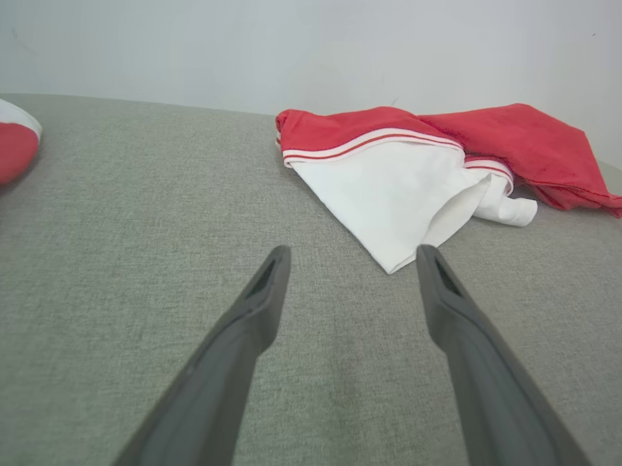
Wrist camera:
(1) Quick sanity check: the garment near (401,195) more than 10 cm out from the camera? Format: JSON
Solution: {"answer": true}
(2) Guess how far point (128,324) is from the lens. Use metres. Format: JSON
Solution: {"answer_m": 0.16}
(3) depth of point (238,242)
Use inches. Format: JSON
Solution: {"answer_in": 8}
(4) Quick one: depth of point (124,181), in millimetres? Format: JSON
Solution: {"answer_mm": 235}
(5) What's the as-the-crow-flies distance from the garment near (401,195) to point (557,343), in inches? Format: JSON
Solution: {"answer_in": 6}
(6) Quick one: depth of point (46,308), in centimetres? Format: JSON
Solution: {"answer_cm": 16}
